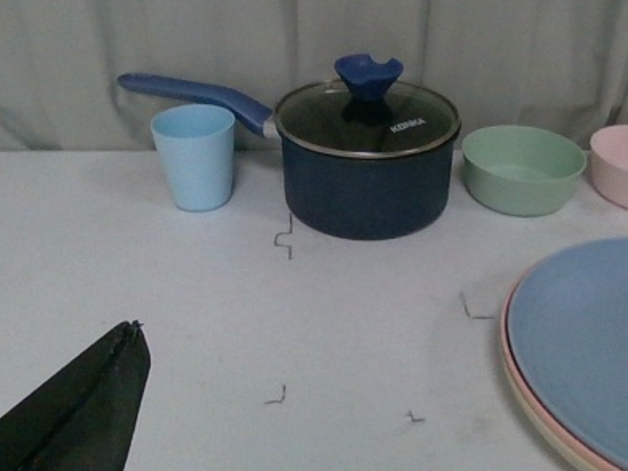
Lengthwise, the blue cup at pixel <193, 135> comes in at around 101 mm.
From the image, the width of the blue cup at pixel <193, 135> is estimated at 63 mm.
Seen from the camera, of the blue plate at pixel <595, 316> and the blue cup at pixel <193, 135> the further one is the blue cup.
